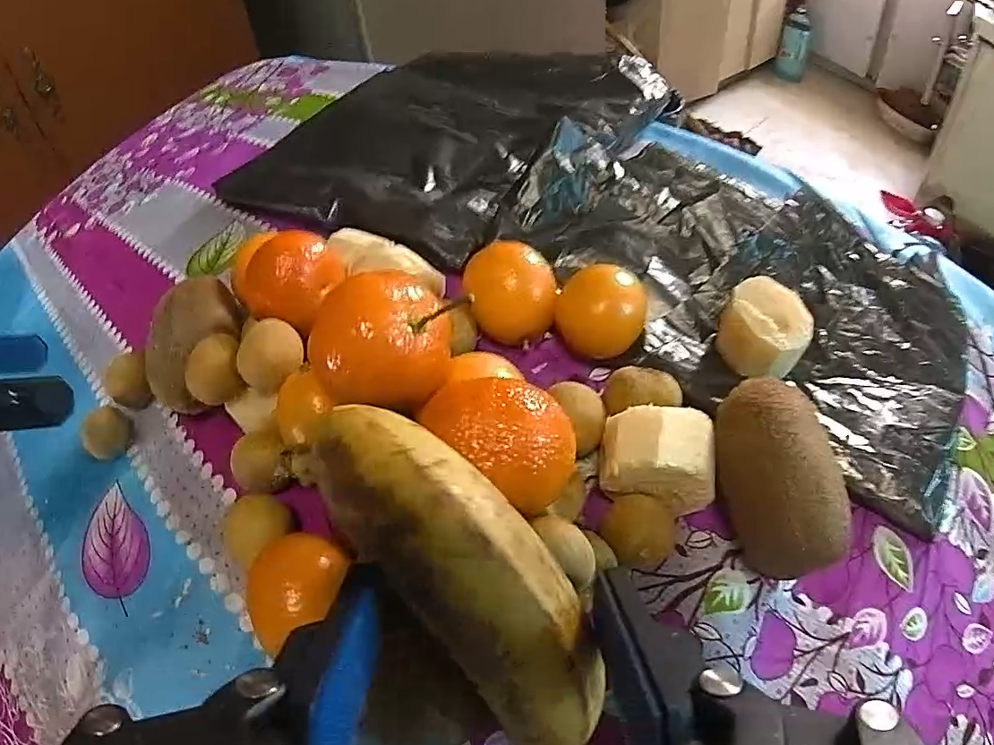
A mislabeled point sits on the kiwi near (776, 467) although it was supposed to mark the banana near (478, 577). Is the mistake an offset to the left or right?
right
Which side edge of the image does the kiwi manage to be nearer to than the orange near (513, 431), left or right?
right
